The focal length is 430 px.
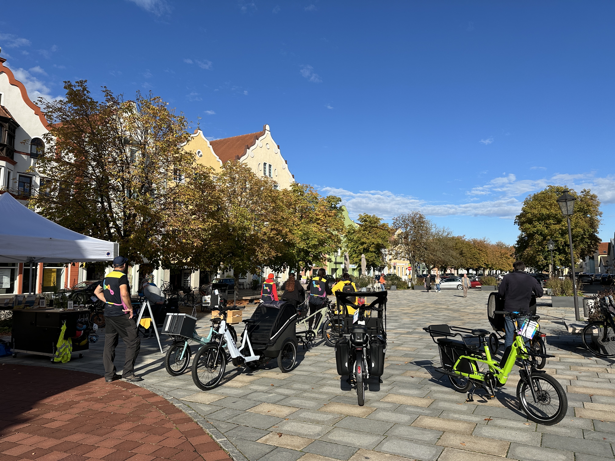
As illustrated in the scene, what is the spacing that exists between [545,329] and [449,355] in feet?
27.6

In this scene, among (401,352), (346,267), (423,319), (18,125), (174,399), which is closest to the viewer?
(174,399)

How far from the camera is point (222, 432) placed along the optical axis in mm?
4695

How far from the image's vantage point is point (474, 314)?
731 inches

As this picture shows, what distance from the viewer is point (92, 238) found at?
9.95 meters

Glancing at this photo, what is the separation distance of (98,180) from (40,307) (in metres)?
7.62

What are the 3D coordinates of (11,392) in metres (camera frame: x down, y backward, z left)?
(2.33, -6.25, 4.25)

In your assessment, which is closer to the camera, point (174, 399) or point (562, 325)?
point (174, 399)

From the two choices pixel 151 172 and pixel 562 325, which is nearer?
pixel 562 325

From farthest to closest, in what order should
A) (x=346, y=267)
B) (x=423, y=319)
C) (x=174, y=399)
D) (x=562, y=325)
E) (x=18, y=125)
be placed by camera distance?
1. (x=346, y=267)
2. (x=18, y=125)
3. (x=423, y=319)
4. (x=562, y=325)
5. (x=174, y=399)

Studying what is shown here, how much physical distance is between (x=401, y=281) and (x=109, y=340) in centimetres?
3998

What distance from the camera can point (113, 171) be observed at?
15852mm

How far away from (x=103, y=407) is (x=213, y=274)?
21302 millimetres

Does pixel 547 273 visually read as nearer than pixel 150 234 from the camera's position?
No

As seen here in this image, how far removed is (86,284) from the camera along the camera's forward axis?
25609 millimetres

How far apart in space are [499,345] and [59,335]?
917 centimetres

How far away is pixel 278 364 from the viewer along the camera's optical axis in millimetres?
7668

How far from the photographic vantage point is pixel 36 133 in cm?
2916

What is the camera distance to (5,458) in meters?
3.95

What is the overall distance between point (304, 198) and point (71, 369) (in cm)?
2822

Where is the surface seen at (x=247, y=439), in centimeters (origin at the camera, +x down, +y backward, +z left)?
(216, -450, 62)

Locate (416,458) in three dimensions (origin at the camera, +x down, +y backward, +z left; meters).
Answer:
(2.10, -4.00, -1.00)

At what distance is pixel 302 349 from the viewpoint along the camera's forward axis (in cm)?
995
